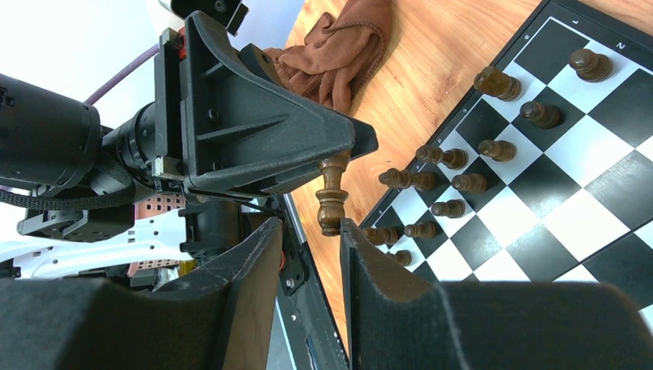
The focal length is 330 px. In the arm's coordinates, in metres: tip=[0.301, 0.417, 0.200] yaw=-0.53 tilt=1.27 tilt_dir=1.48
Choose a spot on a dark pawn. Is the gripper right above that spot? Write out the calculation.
Dark pawn: at (540, 113)
Spot straight below the gripper: (319, 226)
Error right in the picture ≈ 0.051 m
Error up in the picture ≈ 0.069 m
Picture right, in the arm's axes = (cos(yaw), sin(yaw)) = (cos(-0.53), sin(-0.53)) = (0.863, -0.506)
Picture up, in the arm's axes = (-sin(yaw), cos(yaw)) = (0.506, 0.863)
Move = error right * picture right + error up * picture up = 0.051 * (0.863, -0.506) + 0.069 * (0.506, 0.863) = (0.079, 0.034) m
Target = tip + move = (0.301, 0.417) + (0.079, 0.034) = (0.380, 0.451) m
Length of the move = sqrt(0.079^2 + 0.034^2) = 0.086 m
Lined up (within 0.02 m)? 0.086 >= 0.02, so no
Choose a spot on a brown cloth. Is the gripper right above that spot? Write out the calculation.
Brown cloth: at (325, 67)
Spot straight below the gripper: (319, 226)
Error right in the picture ≈ -0.165 m
Error up in the picture ≈ 0.197 m
Picture right, in the arm's axes = (cos(yaw), sin(yaw)) = (cos(-0.53), sin(-0.53)) = (0.863, -0.506)
Picture up, in the arm's axes = (-sin(yaw), cos(yaw)) = (0.506, 0.863)
Move = error right * picture right + error up * picture up = -0.165 * (0.863, -0.506) + 0.197 * (0.506, 0.863) = (-0.043, 0.254) m
Target = tip + move = (0.301, 0.417) + (-0.043, 0.254) = (0.258, 0.671) m
Length of the move = sqrt((-0.043)^2 + 0.254^2) = 0.258 m
Lined up (within 0.02 m)? 0.258 >= 0.02, so no
